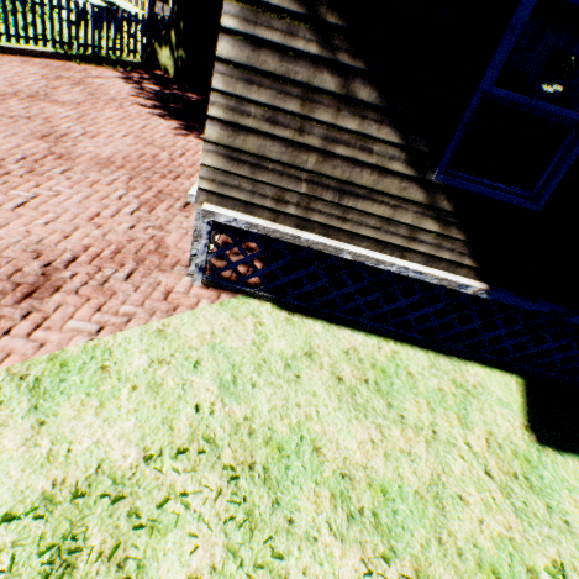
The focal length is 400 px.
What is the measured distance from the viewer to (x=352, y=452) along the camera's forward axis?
138 inches

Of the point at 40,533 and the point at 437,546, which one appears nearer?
the point at 40,533

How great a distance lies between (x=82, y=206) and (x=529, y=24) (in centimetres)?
1259

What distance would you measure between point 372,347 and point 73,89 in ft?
27.3

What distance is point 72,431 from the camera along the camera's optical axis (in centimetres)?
304

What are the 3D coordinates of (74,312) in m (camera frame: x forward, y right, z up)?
(3.83, -2.04, -0.20)

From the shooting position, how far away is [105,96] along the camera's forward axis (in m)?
8.33

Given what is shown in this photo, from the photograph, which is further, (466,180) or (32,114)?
(32,114)

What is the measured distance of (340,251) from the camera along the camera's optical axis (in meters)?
3.92

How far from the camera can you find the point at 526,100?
298 centimetres

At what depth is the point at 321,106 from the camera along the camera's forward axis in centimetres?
319

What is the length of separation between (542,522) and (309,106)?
399 centimetres

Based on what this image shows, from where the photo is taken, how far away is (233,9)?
282cm

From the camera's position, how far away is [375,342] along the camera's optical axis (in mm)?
4623

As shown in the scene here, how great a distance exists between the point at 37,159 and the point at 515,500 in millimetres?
7089

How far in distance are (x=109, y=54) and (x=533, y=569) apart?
13.4m

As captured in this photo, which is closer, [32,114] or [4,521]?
[4,521]

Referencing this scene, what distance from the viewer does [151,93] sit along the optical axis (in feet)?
30.5

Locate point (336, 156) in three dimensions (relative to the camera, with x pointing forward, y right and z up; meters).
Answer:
(3.44, 0.43, 1.21)

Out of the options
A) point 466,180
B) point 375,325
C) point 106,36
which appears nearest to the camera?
point 466,180

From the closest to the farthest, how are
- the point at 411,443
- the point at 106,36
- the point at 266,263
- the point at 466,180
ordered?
the point at 466,180, the point at 411,443, the point at 266,263, the point at 106,36

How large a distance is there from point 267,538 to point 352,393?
153 cm

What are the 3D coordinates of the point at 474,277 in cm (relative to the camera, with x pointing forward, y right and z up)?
(405, 191, 14)
